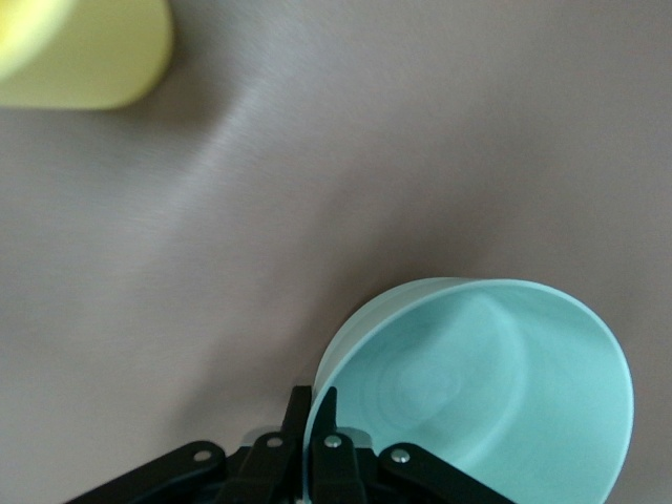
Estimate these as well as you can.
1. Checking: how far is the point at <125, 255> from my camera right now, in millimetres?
162 millimetres.
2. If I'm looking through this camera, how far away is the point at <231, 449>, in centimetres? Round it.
18 centimetres.
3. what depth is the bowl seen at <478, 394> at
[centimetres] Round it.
20 centimetres.
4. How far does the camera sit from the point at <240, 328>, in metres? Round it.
0.17 metres.
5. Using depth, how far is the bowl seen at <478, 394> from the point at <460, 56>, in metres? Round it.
0.16 metres.
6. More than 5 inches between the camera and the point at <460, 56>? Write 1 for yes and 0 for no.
1
